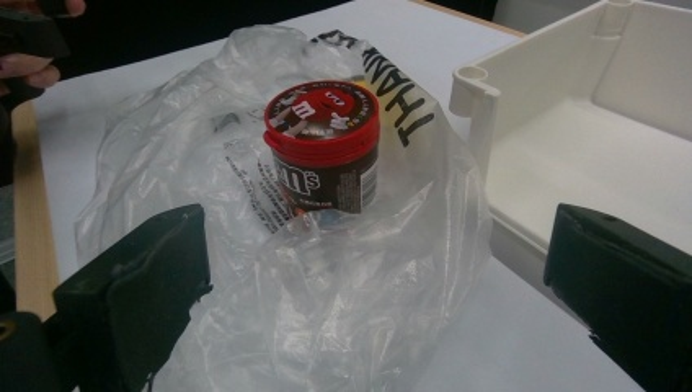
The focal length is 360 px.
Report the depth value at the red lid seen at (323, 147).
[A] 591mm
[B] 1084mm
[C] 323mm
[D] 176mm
D
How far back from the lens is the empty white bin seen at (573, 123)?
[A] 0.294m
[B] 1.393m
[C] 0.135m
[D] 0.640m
A
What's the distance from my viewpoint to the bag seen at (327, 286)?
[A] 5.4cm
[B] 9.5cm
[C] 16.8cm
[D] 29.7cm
C
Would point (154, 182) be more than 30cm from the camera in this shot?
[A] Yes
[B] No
B
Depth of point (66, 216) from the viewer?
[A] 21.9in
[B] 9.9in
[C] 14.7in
B
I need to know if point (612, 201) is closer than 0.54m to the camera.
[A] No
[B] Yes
B
